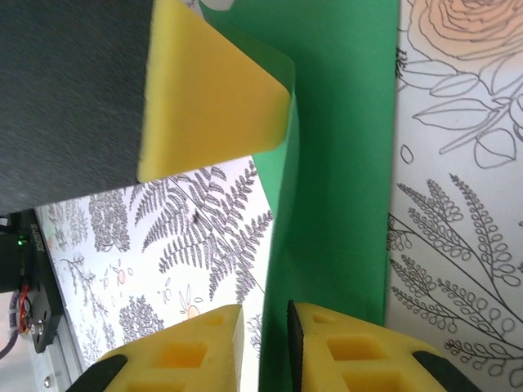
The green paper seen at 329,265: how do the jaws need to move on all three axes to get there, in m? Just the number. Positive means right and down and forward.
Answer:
[0.02, -0.01, 0.01]
